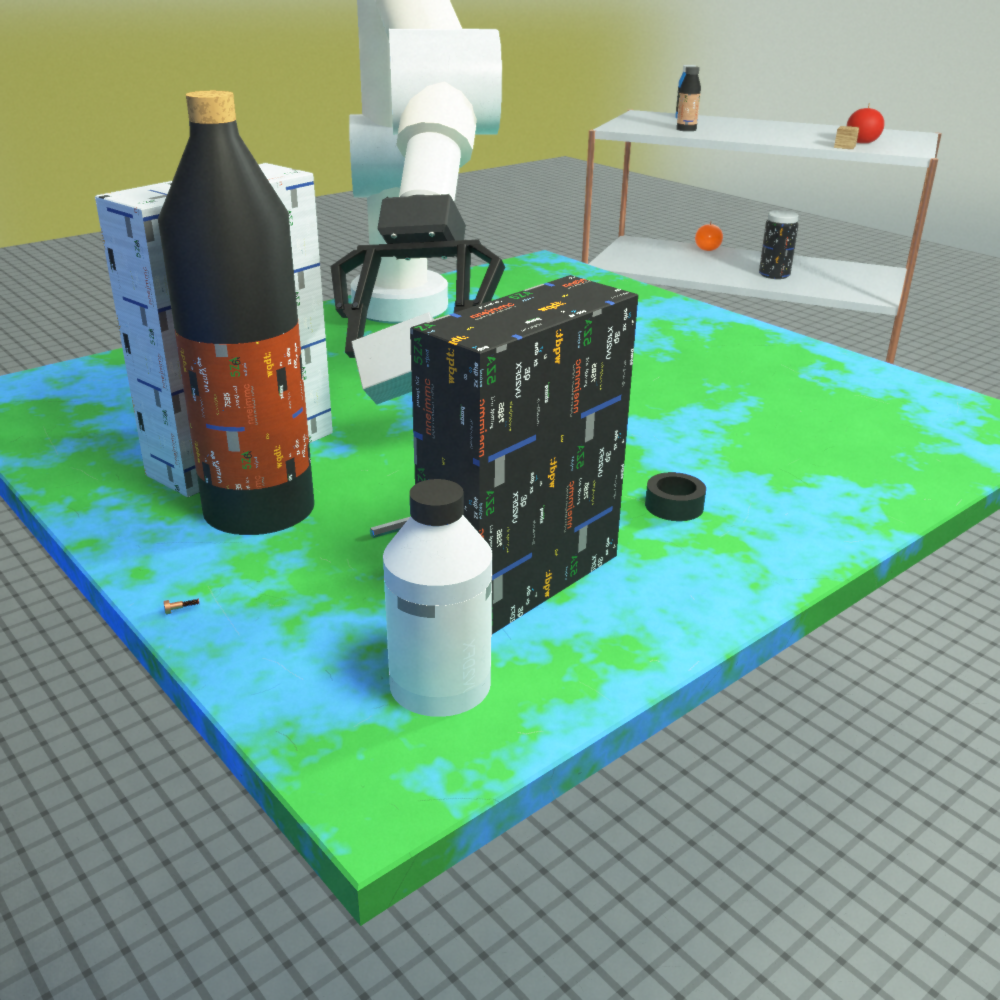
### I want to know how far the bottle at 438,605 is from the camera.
56.1 cm

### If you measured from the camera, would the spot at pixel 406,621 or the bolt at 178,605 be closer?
the spot at pixel 406,621

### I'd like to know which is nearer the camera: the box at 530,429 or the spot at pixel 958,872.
the box at 530,429

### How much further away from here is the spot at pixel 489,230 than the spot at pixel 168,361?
435.0 cm

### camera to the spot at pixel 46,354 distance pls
358.7 cm

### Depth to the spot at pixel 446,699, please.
59.5 cm

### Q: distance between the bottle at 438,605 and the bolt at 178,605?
22.2 cm

